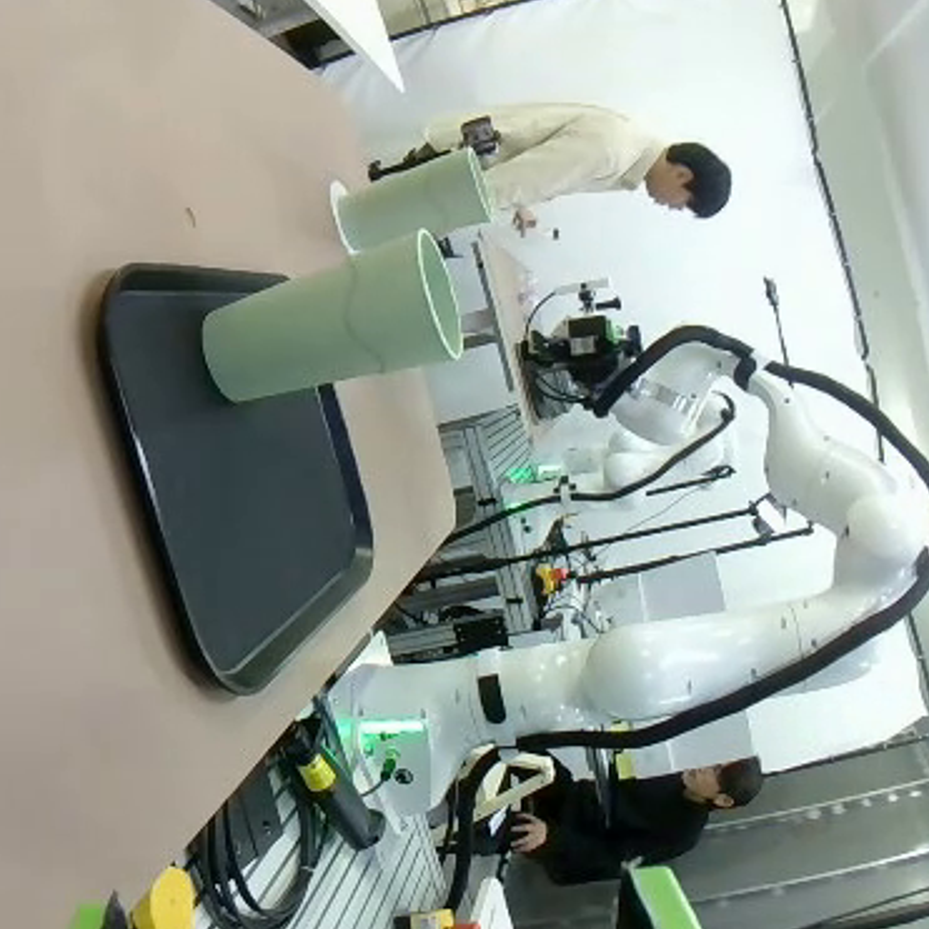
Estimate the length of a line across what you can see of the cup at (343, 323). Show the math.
Real span: about 16.2 cm
Opposite edges: (208, 368), (451, 288)
Span in the image = sqrt((451 - 208)^2 + (368 - 288)^2) = 256 px
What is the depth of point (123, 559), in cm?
45.3
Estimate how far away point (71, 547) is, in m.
0.410
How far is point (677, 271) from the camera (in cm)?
294.7
